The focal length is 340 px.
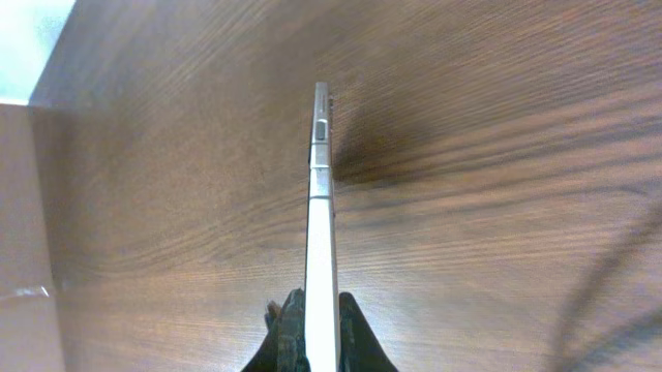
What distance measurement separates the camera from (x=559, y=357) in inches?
5.66

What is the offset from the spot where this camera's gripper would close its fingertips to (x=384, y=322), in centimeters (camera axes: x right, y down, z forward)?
(3.4, 4.7, 10.3)

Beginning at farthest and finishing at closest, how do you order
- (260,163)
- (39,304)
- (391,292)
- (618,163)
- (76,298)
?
(39,304), (76,298), (260,163), (391,292), (618,163)

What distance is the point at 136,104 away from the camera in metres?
0.406

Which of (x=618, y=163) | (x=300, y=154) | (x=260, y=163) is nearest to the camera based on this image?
(x=618, y=163)

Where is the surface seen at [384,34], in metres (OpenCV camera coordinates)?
(0.032, -0.085, 0.189)

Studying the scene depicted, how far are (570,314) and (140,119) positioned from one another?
0.440 metres

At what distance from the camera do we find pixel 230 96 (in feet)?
0.934

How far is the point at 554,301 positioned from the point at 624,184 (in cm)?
5.5

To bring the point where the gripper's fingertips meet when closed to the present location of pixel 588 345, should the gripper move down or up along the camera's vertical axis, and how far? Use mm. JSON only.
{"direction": "down", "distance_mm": 32}

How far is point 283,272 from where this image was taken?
25.1 cm

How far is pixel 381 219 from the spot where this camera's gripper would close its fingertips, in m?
0.107

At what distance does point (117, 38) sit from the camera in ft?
1.419

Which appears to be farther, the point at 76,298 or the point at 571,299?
the point at 76,298

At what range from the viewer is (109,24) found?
45.0 cm

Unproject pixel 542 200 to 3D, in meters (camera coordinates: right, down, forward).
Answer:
(0.093, 0.007, 0.145)

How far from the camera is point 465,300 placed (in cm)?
16.8

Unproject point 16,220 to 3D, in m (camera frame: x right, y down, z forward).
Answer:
(-0.634, 0.073, 0.676)

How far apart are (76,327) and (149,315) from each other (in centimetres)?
34.2

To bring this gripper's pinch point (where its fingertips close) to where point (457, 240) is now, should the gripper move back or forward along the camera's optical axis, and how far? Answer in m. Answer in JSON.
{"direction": "forward", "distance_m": 0.074}

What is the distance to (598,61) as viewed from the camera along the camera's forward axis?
0.131 meters

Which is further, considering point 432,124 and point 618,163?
point 432,124

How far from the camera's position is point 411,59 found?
18.0cm

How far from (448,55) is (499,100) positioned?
1.37 inches

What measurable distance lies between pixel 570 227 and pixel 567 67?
0.066m

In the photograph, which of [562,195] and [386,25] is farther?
[386,25]

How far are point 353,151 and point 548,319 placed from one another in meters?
0.129
